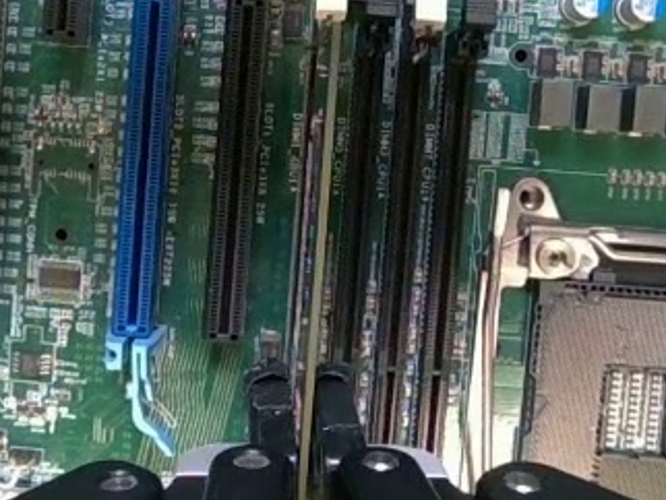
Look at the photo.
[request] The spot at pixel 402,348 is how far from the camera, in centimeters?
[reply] approximately 19 cm
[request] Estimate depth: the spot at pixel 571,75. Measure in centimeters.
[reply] approximately 19 cm
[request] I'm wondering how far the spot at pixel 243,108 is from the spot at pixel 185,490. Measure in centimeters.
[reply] approximately 9 cm
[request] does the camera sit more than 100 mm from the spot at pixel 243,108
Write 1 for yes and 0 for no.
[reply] 1
